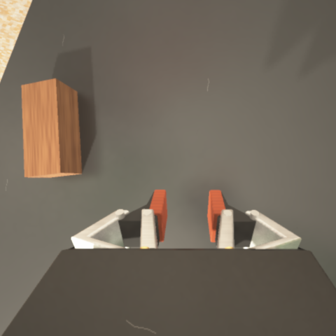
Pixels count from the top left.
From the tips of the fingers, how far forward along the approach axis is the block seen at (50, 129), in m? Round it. 0.11
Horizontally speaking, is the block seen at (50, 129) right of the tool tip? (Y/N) N
